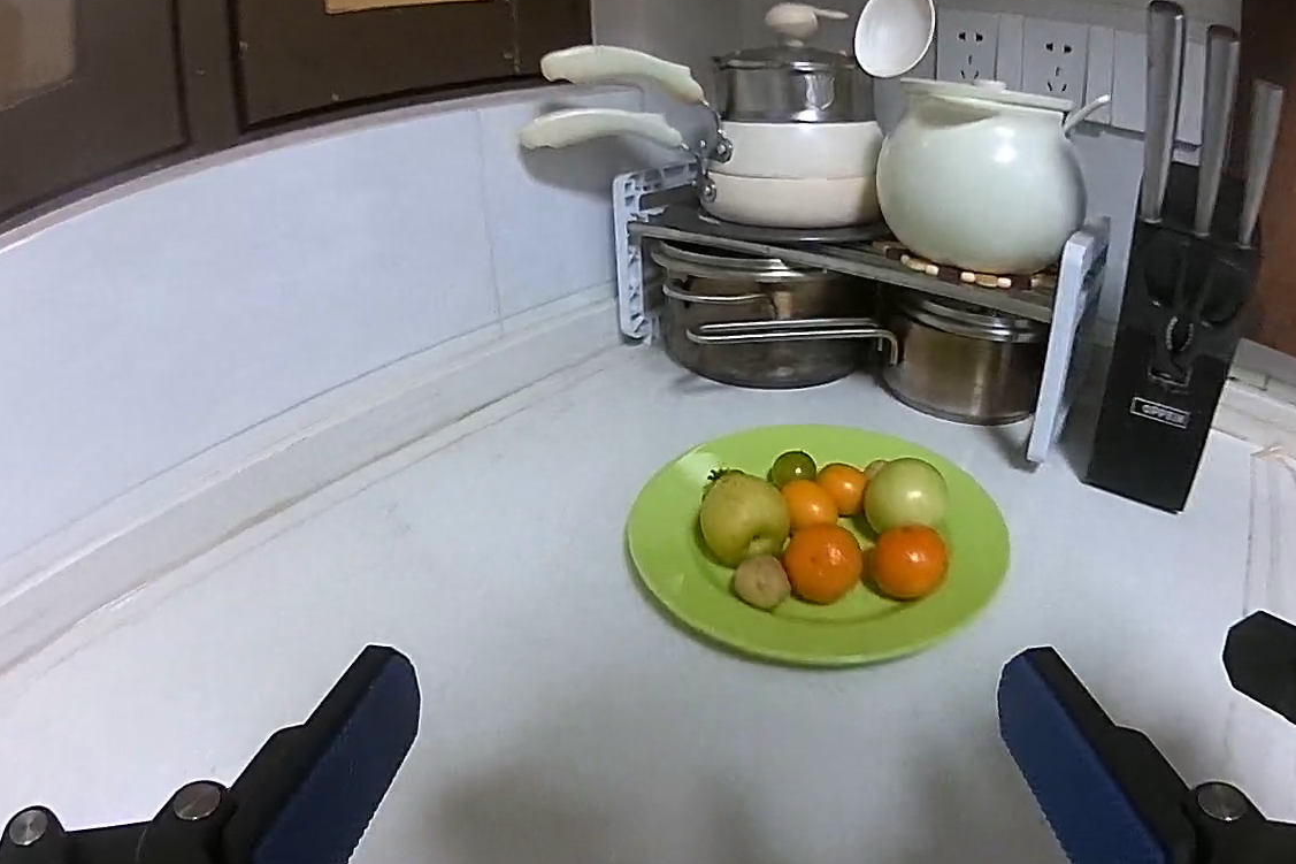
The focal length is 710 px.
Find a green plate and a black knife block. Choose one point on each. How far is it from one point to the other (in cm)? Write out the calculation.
Green plate: at (866, 627), depth ≈ 33.7 cm
Black knife block: at (1186, 305), depth ≈ 35.8 cm
Offset across the image ≈ 27.9 cm
Depth offset = 35.8 - 33.7 = 2.1 cm
Distance = √(offset across the image² + depth offset²) = √(27.9² + 2.1²) = 28.0 cm
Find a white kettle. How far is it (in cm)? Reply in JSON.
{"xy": [981, 186], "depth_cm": 40.6}
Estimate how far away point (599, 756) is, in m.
0.287
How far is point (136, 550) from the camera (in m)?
0.357
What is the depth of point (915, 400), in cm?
55.3
